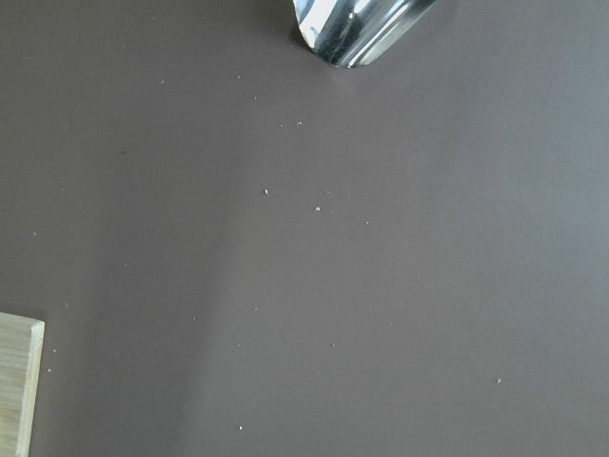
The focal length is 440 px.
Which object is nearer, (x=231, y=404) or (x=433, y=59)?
(x=433, y=59)

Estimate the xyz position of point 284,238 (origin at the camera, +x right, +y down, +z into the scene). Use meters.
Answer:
(-0.015, 0.008, 0.322)

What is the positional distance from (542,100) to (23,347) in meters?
0.410

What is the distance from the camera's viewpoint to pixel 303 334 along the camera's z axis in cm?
32.9

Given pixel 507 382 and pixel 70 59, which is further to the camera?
pixel 507 382

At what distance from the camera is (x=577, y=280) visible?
0.328 metres

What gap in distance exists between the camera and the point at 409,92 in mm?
314

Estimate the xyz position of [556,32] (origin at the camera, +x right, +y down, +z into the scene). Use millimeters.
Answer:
(178, -138, 311)

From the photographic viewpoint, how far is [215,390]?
332 mm

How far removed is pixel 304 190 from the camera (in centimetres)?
31.9

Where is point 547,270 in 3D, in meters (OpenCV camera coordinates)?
(0.180, 0.033, 0.327)

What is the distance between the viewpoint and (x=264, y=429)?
335 mm

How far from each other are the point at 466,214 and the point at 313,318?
136 mm

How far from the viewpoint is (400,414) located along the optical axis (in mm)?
335

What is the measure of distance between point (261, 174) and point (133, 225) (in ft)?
0.328

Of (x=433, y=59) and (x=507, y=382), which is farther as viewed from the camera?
(x=507, y=382)

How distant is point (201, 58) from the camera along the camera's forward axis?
310 mm

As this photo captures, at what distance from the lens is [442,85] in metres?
0.313

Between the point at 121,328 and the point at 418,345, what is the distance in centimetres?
22.2

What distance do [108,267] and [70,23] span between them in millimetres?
174

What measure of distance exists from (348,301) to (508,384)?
13.8 cm
